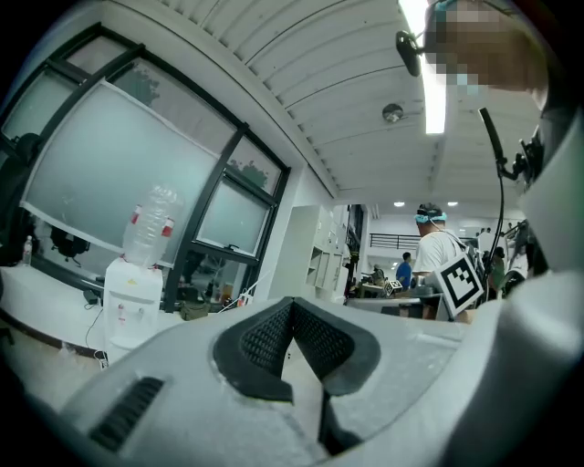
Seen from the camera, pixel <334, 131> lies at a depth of 1.64 m.
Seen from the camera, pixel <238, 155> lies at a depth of 1.49 m.
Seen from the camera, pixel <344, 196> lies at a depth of 2.84 m.
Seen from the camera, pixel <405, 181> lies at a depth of 2.01 m.
